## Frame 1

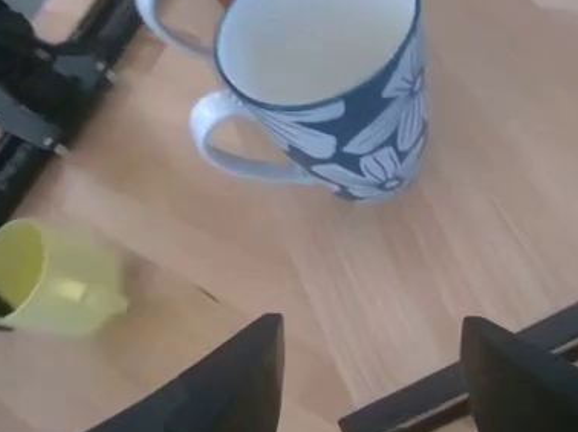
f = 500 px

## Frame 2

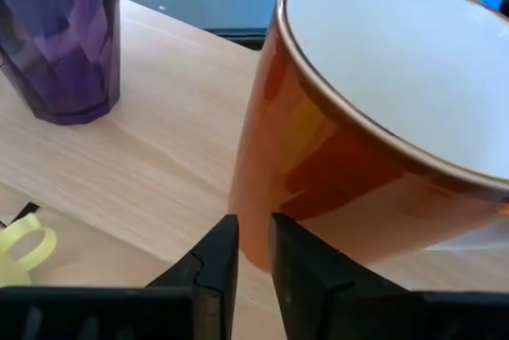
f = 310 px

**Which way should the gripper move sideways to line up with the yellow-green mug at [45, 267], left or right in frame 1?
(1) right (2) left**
2

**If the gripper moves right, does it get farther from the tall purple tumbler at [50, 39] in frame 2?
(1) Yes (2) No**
1

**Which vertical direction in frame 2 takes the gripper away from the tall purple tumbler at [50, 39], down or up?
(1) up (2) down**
2

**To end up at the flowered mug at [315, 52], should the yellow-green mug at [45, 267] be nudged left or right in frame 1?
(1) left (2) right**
2

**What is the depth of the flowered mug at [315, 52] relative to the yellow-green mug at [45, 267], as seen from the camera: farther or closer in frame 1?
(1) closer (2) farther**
1

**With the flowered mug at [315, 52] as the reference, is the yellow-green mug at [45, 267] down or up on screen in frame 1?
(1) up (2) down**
2

